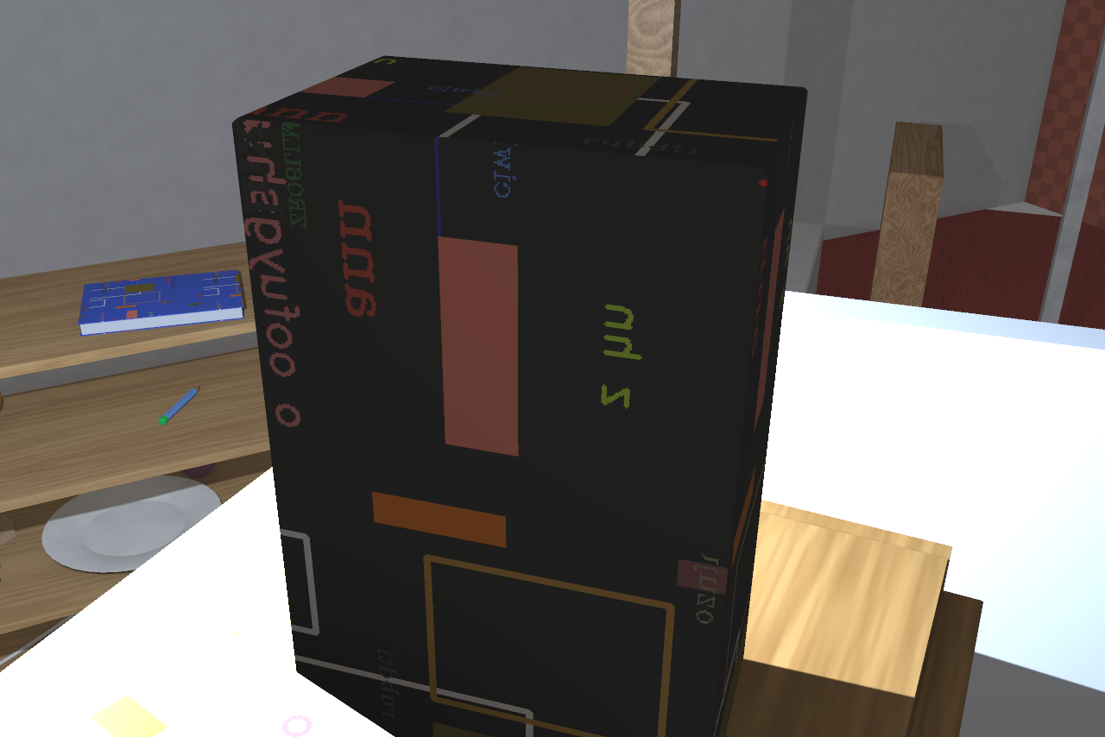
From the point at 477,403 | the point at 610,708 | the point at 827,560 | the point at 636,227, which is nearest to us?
the point at 636,227

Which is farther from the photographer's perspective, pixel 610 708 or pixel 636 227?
pixel 610 708

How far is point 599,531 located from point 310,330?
66 mm

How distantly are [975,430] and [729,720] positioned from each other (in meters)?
0.223

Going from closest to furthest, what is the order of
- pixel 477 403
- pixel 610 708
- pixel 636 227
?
pixel 636 227 → pixel 477 403 → pixel 610 708

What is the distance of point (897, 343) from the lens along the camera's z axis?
437 mm

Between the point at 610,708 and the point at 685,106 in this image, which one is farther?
the point at 610,708

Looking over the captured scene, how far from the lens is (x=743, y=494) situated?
21.4cm

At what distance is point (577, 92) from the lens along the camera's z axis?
0.215 metres

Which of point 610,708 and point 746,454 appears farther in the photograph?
point 610,708

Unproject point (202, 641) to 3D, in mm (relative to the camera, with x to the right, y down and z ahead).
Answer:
(-92, 72, 292)

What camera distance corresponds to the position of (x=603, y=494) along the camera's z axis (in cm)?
20.5

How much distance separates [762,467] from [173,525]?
133.4 centimetres

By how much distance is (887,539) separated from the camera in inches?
13.23

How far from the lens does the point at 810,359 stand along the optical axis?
0.451m

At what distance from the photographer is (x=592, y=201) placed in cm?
18.1

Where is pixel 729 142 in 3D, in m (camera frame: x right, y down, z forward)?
(0.029, -0.037, 0.184)

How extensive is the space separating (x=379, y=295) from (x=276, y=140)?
0.106 feet

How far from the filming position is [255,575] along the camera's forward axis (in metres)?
0.318

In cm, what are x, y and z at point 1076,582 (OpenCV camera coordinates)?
(21.6, 8.8, 45.8)

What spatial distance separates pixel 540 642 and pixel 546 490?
0.037 m

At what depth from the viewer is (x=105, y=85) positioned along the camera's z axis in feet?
8.605

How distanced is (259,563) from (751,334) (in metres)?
0.193
